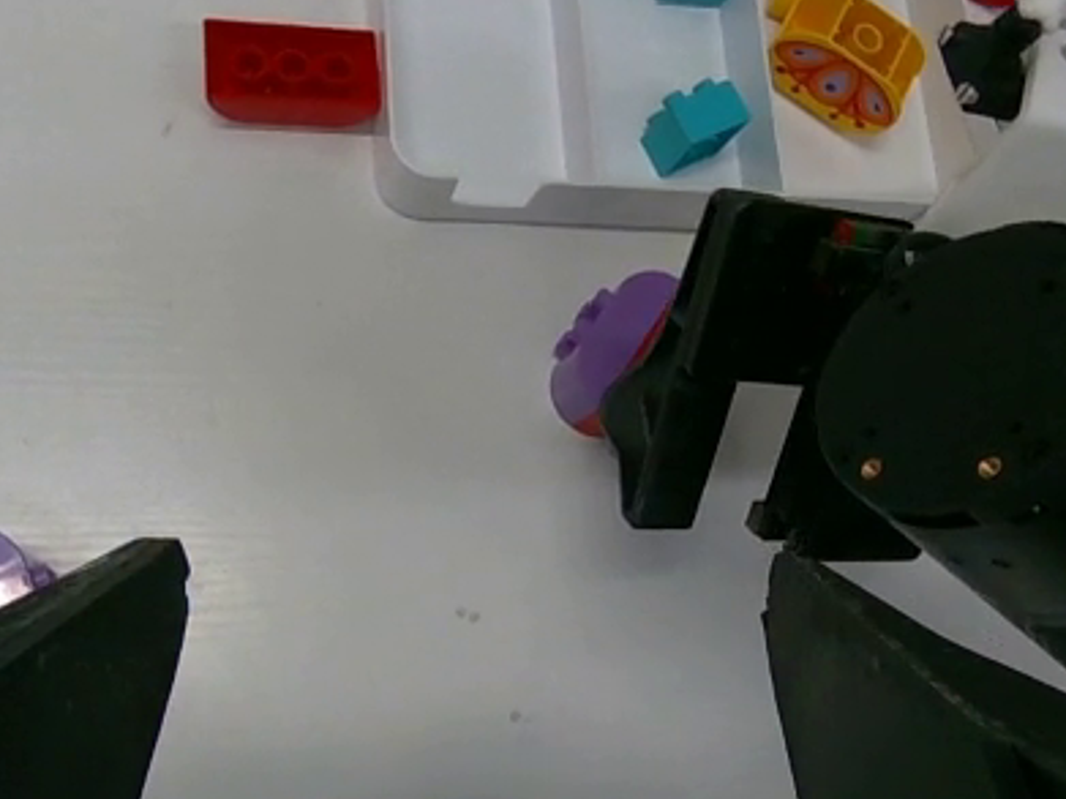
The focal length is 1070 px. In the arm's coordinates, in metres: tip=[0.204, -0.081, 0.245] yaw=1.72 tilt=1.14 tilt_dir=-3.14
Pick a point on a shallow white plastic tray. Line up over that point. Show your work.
Shallow white plastic tray: at (533, 53)
Spot straight below the gripper: (292, 654)
Gap right in the image ≈ 0.085 m
Gap up in the image ≈ 0.247 m
Image right, in the arm's axes = (cos(yaw), sin(yaw)) = (cos(1.72), sin(1.72)) = (-0.149, 0.989)
Image up, in the arm's axes = (-sin(yaw), cos(yaw)) = (-0.989, -0.149)
Move = gap right * image right + gap up * image up = 0.085 * (-0.149, 0.989) + 0.247 * (-0.989, -0.149) = (-0.257, 0.047) m
Goal = tip + move = (0.204, -0.081) + (-0.257, 0.047) = (-0.053, -0.034) m
Length of the move = sqrt((-0.257)^2 + 0.047^2) = 0.261 m
Lined up before moving (within 0.02 m)? 0.261 >= 0.02, so no
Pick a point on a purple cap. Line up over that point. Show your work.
Purple cap: at (606, 339)
Spot straight below the gripper: (292, 654)
Gap right in the image ≈ 0.105 m
Gap up in the image ≈ 0.116 m
Image right, in the arm's axes = (cos(yaw), sin(yaw)) = (cos(1.72), sin(1.72)) = (-0.149, 0.989)
Image up, in the arm's axes = (-sin(yaw), cos(yaw)) = (-0.989, -0.149)
Move = gap right * image right + gap up * image up = 0.105 * (-0.149, 0.989) + 0.116 * (-0.989, -0.149) = (-0.130, 0.087) m
Goal = tip + move = (0.204, -0.081) + (-0.130, 0.087) = (0.074, 0.006) m
Length of the move = sqrt((-0.130)^2 + 0.087^2) = 0.156 m
Lined up before moving (within 0.02 m)? 0.156 >= 0.02, so no
